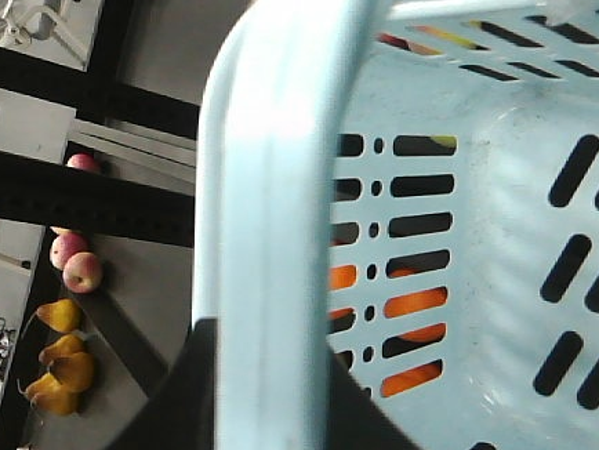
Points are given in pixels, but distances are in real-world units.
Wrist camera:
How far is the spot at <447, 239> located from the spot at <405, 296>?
about 32 mm
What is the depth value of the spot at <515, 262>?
about 313 mm
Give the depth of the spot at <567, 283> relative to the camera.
about 299 mm
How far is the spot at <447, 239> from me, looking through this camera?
about 311 mm
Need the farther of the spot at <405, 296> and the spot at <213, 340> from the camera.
the spot at <405, 296>
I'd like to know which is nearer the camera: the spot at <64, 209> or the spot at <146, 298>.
the spot at <64, 209>
